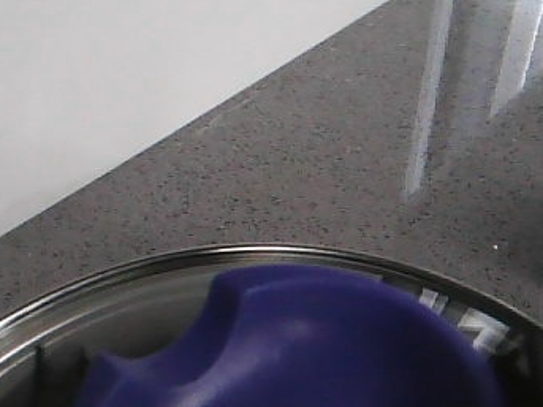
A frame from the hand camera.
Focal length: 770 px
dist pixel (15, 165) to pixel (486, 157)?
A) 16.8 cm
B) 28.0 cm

B

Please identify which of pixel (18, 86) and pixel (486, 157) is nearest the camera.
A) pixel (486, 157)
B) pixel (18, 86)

B

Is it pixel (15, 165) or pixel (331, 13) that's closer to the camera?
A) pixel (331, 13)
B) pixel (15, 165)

B

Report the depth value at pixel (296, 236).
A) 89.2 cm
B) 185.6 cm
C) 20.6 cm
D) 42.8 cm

D

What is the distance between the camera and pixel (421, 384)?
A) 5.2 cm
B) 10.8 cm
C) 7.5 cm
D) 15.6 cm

B

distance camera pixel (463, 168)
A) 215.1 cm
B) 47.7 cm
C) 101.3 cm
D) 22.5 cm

B

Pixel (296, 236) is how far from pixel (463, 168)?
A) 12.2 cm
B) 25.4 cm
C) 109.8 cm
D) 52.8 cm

A

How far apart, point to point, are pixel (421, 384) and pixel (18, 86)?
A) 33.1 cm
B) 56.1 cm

A

